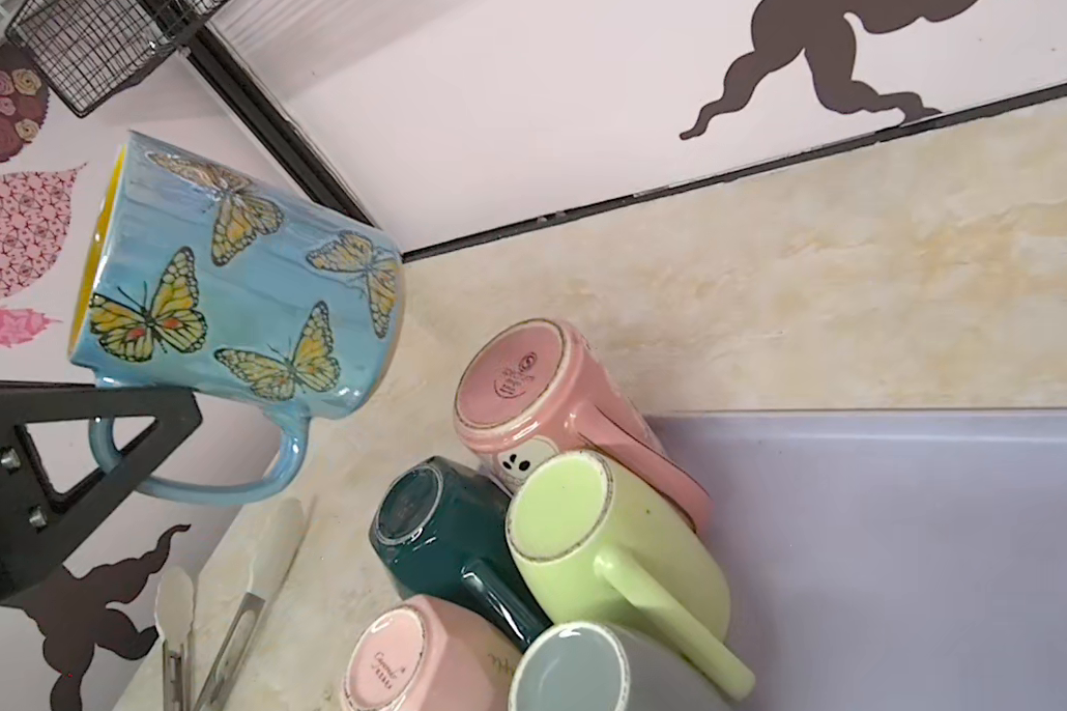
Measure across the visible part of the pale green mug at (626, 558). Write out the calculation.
Physical span ~ 11.8 cm
Opposite edges: (510, 507), (729, 603)
Apparent span = sqrt((729 - 510)**2 + (603 - 507)**2) = 239 px
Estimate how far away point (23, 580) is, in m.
0.247
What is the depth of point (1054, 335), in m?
0.349
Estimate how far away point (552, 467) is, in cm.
34.5
